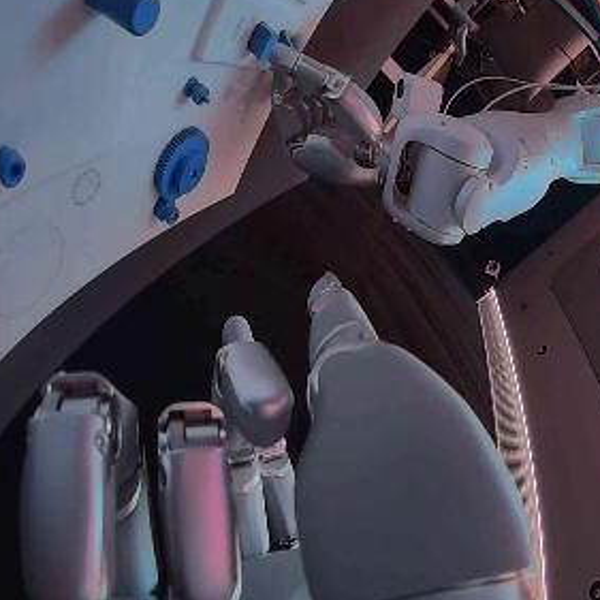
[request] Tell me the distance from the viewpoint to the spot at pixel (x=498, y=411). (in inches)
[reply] Approximately 69.7 inches
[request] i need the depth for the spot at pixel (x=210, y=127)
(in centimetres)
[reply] Approximately 27.4 centimetres
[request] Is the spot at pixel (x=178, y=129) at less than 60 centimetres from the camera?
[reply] Yes
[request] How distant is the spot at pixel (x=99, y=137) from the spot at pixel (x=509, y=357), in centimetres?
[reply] Approximately 264.4 centimetres
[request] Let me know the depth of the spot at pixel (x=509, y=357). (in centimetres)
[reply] Approximately 198.0 centimetres
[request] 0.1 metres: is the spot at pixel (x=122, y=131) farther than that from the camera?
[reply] Yes
